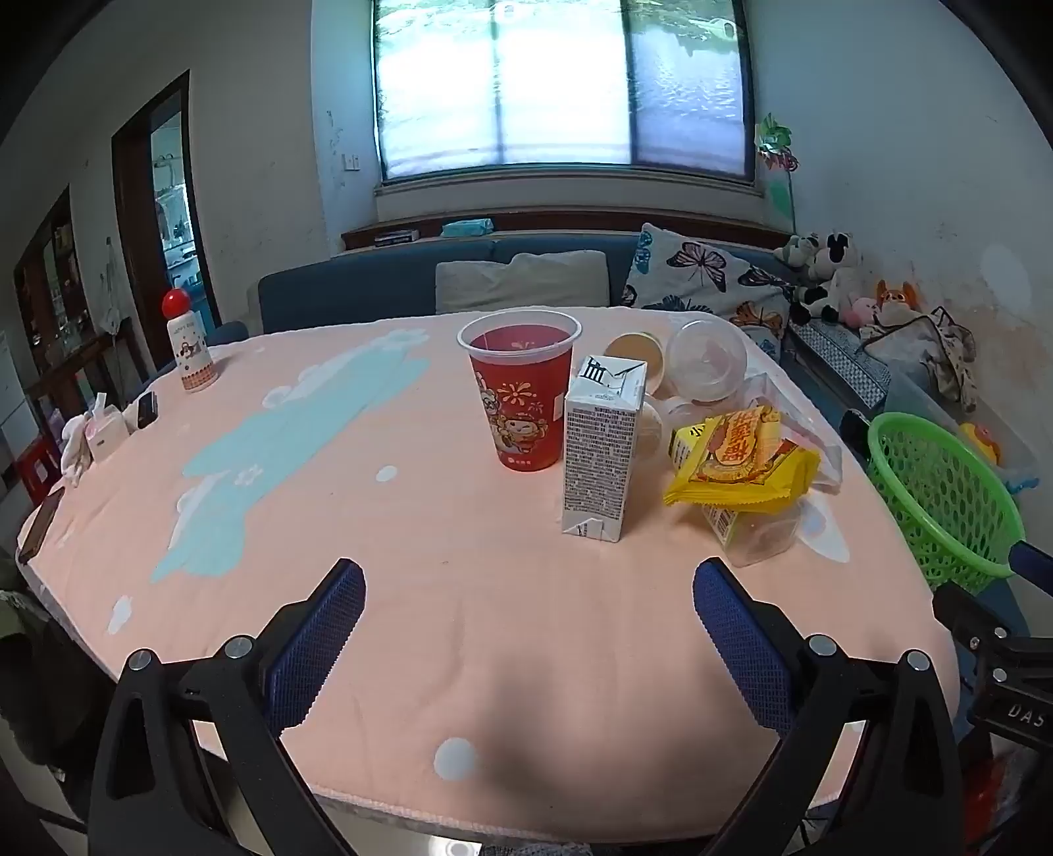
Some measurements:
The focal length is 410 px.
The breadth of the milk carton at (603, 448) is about 4.0cm.
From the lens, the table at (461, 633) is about 21.8cm away.
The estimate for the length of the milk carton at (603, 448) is 12.1cm.
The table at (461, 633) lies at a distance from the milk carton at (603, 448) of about 13.5cm.
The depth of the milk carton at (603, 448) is 22.6cm.
